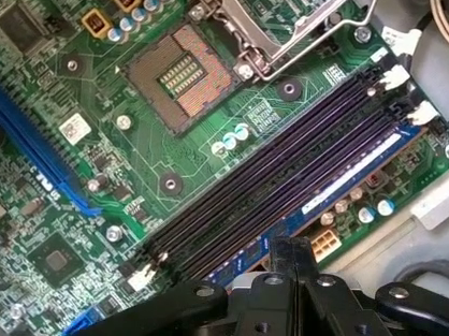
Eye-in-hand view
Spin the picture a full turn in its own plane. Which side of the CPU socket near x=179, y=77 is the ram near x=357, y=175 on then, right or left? right
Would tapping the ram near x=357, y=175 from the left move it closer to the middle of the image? no
